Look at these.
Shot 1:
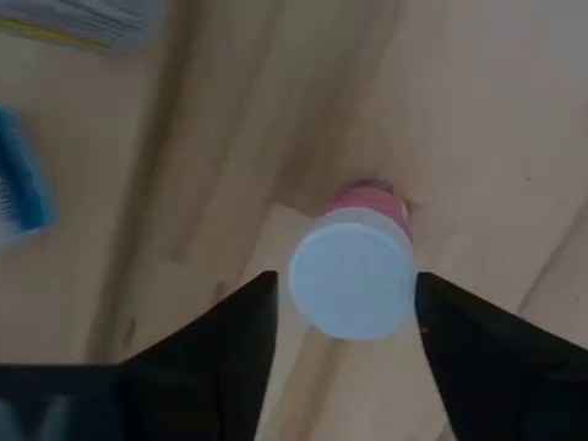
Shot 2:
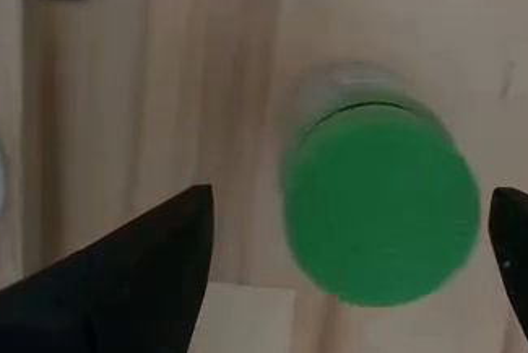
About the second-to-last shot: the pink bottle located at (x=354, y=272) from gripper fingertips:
0.3 in
